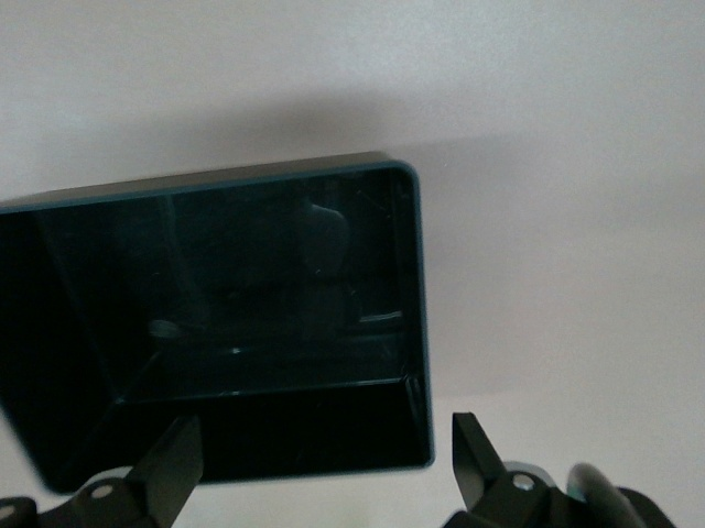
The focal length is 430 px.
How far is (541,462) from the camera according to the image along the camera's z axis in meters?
0.471

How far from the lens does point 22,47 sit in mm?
319

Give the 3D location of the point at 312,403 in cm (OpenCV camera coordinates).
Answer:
(-4.1, 13.2, 40.9)

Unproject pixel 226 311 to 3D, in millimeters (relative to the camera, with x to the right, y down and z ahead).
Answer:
(-122, 44, 403)

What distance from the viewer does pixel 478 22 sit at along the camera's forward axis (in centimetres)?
30.6

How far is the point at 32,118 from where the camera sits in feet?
1.112

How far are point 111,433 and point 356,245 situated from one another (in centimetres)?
29.4

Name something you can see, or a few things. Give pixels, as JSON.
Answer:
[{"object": "box", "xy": [419, 285]}]

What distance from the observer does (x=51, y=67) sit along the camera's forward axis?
324 millimetres

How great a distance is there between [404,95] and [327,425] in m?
0.286

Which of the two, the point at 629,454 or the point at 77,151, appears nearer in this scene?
the point at 77,151

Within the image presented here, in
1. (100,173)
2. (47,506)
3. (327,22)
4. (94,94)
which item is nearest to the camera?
(327,22)

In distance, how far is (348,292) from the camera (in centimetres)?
39.2

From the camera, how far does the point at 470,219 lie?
36.4 centimetres

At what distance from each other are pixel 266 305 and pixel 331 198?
0.120 meters

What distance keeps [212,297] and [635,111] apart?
38.7 centimetres

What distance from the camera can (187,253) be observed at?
14.96 inches

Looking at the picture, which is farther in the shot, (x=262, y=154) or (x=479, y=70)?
(x=262, y=154)
